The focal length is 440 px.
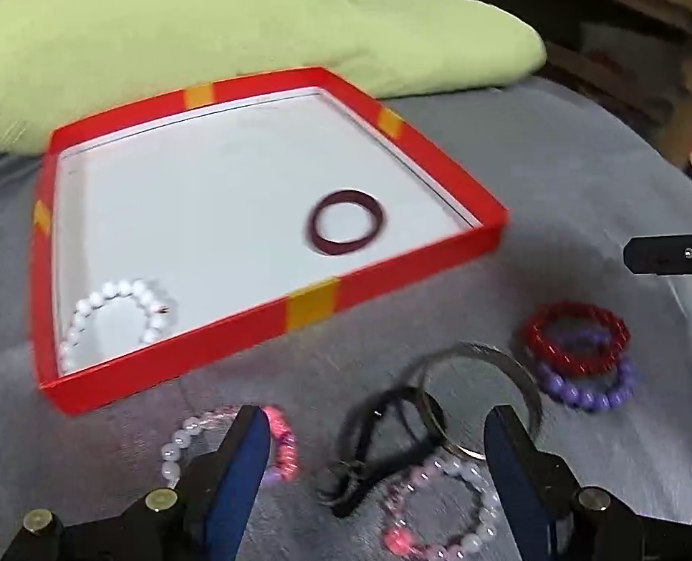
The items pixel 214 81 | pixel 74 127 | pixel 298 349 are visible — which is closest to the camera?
pixel 298 349

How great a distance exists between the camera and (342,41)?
39.4 cm

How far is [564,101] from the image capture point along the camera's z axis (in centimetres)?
52.9

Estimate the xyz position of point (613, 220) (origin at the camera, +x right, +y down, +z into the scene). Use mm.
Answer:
(226, -54, 323)

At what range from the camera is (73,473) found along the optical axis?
0.15 m

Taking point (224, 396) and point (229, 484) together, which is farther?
point (224, 396)

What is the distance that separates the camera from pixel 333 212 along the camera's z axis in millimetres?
276

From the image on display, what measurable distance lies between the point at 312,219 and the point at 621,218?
0.27 m

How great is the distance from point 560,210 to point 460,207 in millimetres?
104

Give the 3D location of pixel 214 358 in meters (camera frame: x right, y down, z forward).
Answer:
(-0.063, 0.036, 0.202)

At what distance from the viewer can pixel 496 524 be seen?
152 millimetres

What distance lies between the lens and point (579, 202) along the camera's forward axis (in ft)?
1.10

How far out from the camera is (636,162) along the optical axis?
427 millimetres

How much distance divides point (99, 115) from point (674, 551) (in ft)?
1.43

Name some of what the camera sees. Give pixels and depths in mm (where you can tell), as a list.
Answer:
- red tray (301, 303): 205 mm
- dark bangle (347, 222)
- black hair ties (359, 462)
- grey bed cover (624, 167): 408 mm
- white bead bracelet (115, 311)

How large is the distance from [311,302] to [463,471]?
10.4cm

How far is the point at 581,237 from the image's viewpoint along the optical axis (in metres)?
0.30

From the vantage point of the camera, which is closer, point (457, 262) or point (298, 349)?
point (298, 349)
